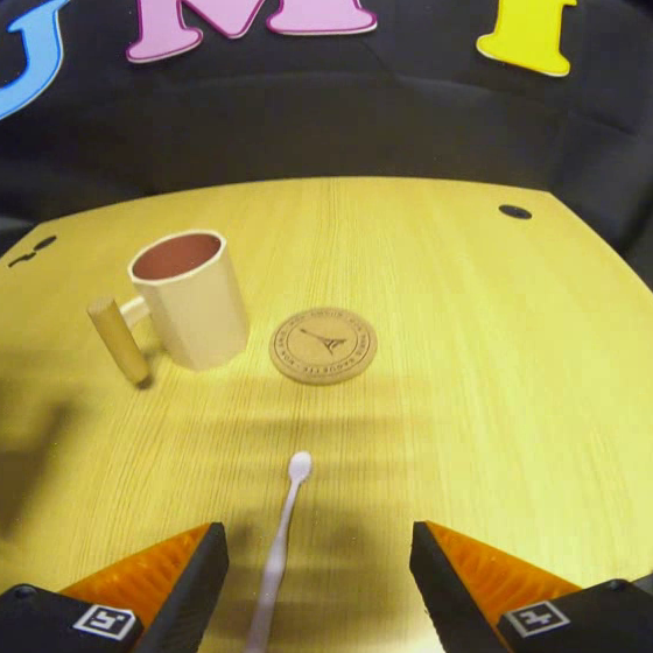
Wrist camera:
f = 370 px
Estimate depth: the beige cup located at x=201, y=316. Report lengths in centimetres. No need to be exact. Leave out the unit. 28
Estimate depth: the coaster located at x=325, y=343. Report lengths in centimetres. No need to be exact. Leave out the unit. 32
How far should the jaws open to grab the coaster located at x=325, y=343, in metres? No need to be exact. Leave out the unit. 0.09
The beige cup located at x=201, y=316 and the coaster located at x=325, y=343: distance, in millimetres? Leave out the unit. 109
